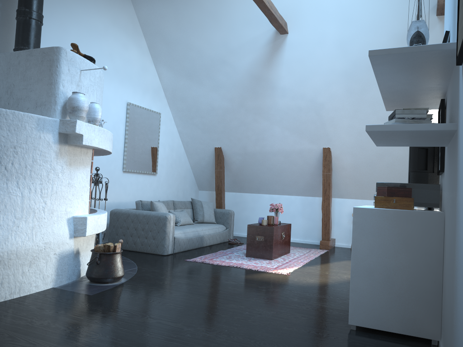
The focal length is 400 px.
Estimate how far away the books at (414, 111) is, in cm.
270.8
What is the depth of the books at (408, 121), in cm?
248.9
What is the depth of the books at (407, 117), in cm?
247.7
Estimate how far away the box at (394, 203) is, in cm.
310.4
